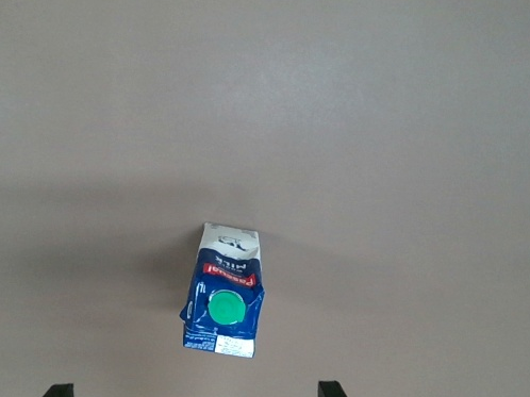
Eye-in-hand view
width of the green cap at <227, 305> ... 35 mm.
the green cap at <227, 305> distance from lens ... 387 mm.
